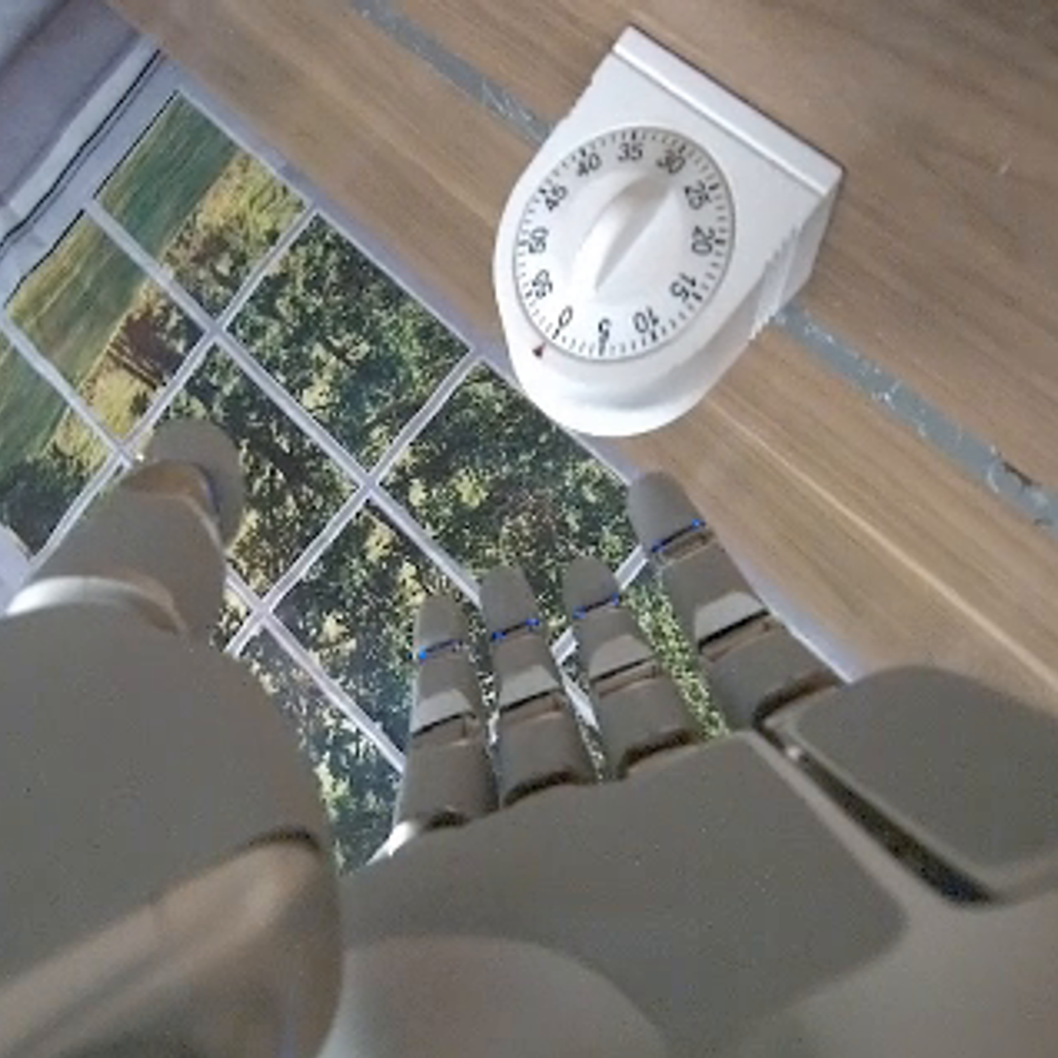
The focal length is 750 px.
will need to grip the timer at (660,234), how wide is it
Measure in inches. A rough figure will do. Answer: I'd put it at 3 inches.
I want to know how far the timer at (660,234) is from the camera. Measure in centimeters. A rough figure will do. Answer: Approximately 22 centimeters.
